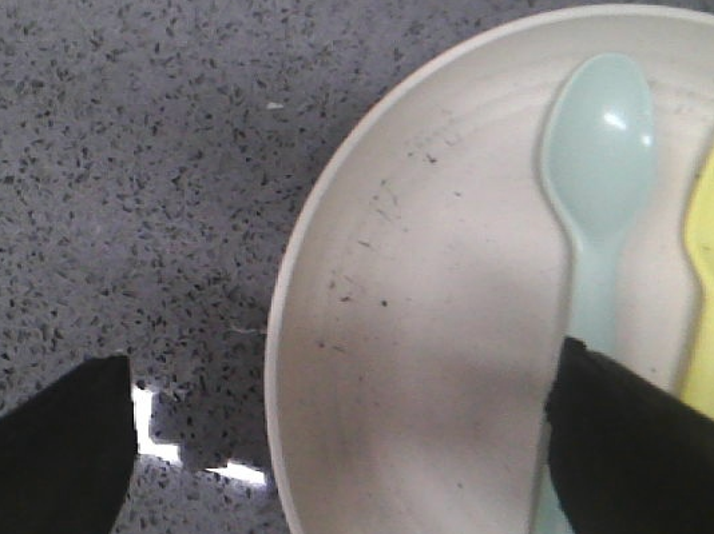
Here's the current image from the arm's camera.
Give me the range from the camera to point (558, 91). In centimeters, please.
19.7 centimeters.
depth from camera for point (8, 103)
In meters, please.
It's 0.194 meters away.
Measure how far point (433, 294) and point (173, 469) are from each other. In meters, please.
0.090 meters or so.
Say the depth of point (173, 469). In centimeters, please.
Maybe 18.8 centimeters.
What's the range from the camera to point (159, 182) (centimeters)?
Maybe 19.5 centimeters.
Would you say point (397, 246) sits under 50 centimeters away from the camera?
yes
